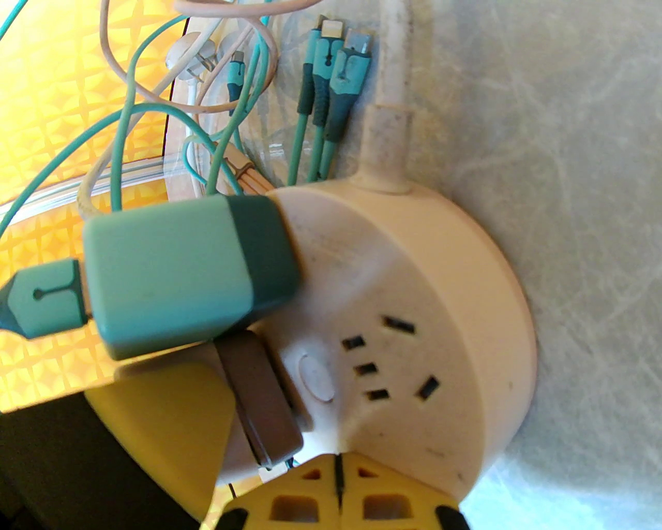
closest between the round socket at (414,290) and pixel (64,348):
The round socket at (414,290).
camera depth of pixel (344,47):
8.5 centimeters.
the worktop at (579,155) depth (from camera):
4.9 centimeters.
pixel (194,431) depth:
6.6 centimeters.
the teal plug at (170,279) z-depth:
5.9 centimeters.
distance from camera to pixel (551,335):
6.4 centimeters.
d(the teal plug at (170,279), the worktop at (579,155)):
8.1 centimeters.
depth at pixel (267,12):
6.1 centimeters.
